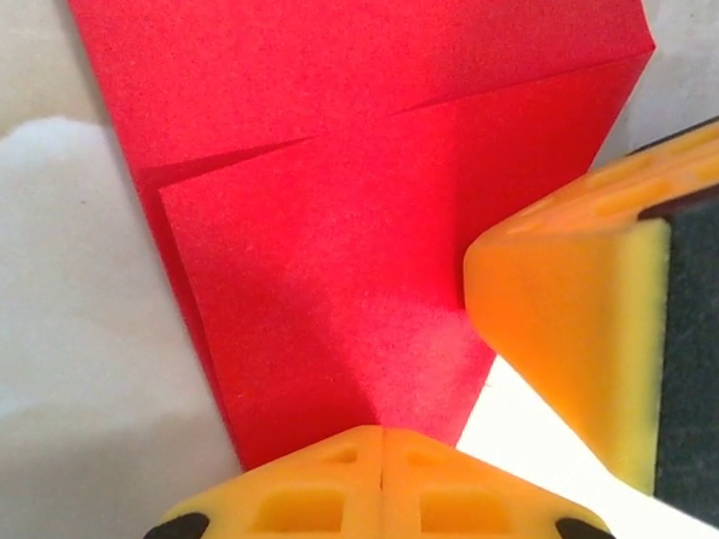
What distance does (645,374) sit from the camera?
0.057 m

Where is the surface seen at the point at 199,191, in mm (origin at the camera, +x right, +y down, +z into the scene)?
(-21, -10, 73)

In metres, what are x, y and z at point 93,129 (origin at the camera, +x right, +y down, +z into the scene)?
(-0.031, -0.017, 0.067)

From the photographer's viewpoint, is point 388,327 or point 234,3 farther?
point 388,327

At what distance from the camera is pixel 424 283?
0.092 metres

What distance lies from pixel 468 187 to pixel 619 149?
0.038 meters

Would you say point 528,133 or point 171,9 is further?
point 528,133

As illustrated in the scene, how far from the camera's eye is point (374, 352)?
0.091m

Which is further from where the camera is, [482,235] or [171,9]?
[482,235]

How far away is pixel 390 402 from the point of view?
0.094 m

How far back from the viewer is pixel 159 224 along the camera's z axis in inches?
2.81

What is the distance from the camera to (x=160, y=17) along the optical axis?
67 mm

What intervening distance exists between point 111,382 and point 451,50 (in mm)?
69

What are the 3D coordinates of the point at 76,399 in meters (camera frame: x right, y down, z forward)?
(-0.036, 0.016, 0.072)

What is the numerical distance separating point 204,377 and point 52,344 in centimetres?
2.0

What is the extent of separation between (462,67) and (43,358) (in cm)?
7.2

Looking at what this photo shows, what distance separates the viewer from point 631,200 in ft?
0.217

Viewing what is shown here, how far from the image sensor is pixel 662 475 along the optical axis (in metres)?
0.059

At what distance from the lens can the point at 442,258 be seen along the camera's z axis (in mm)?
93

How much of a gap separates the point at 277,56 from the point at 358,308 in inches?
1.52

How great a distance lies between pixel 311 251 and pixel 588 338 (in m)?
0.040
